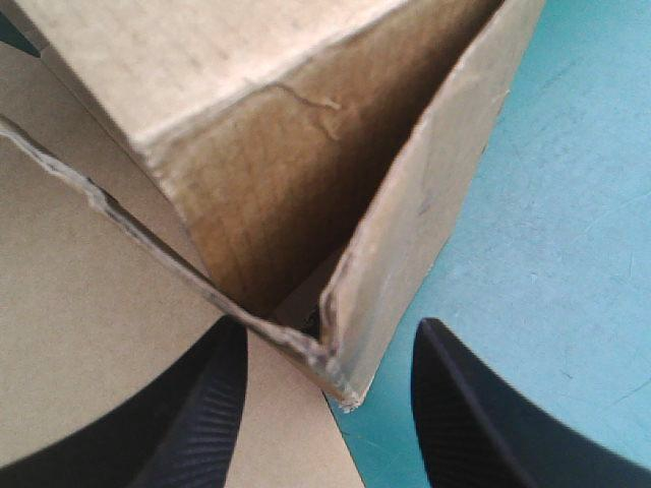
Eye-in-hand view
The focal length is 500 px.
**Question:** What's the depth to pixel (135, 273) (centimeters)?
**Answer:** Roughly 27.5 centimetres from the viewpoint.

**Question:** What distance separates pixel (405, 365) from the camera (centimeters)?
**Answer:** It's roughly 24.3 centimetres from the lens.

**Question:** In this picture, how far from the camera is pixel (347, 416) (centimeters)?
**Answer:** 23.8 centimetres or so.

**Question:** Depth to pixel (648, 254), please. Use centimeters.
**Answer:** It's about 24.8 centimetres away.

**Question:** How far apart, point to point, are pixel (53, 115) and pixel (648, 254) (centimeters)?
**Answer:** Around 34.2 centimetres.

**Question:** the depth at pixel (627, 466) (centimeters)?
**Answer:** 6.5 centimetres from the camera.

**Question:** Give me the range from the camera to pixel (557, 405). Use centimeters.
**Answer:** Approximately 23.2 centimetres.

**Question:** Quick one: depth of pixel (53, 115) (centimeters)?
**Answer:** The depth is 31.3 centimetres.

